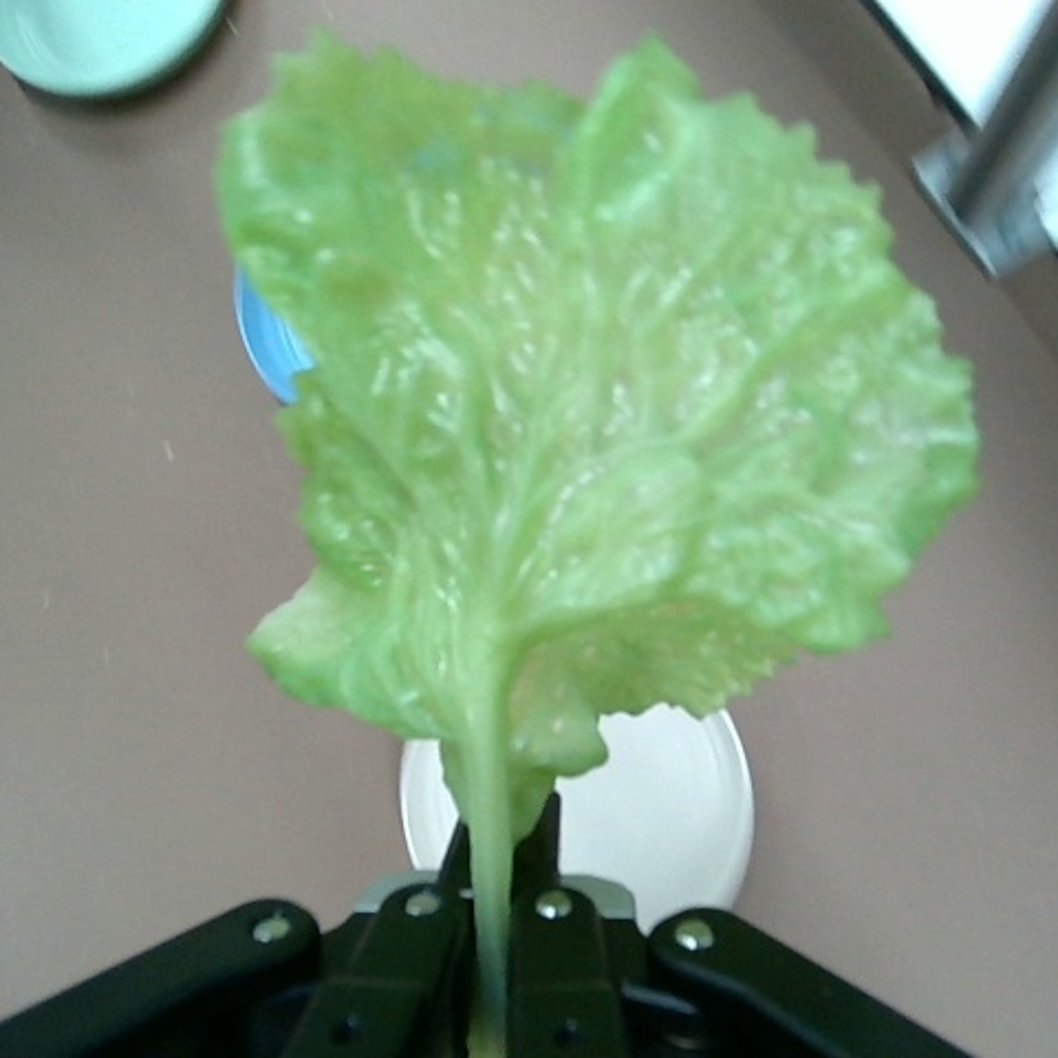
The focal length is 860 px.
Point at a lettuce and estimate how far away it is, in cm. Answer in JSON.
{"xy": [627, 424], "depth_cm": 11.7}
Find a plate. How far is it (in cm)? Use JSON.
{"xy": [84, 49], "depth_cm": 61.1}
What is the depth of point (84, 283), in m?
0.60
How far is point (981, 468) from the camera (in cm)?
49.3
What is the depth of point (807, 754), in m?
0.49
